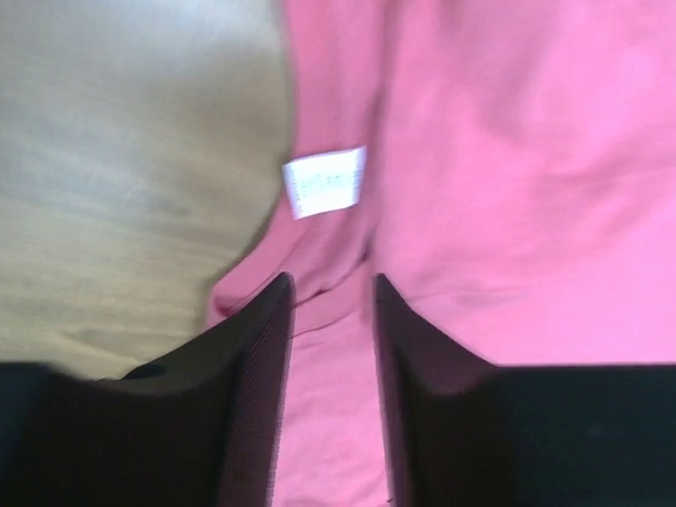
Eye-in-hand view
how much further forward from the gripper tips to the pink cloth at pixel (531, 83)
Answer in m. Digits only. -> 0.106
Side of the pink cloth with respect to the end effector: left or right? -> right
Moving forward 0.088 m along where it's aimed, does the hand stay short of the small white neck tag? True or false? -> False.
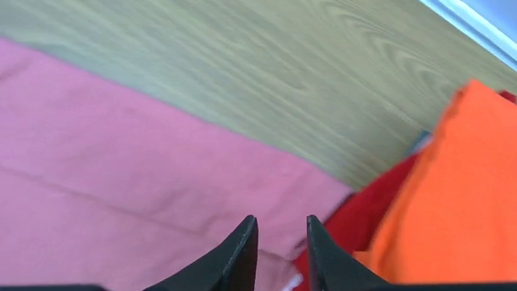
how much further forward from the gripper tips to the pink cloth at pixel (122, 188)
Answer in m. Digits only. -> 0.085
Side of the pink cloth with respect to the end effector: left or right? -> left
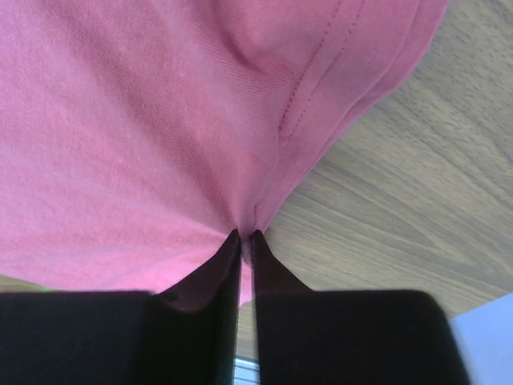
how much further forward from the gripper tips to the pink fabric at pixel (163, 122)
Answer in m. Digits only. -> 0.012
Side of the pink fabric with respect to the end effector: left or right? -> left
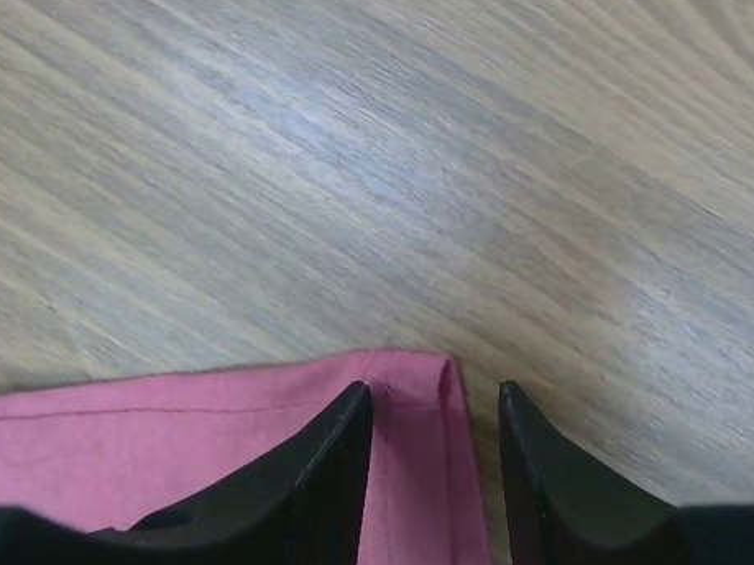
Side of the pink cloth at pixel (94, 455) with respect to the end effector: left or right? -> left
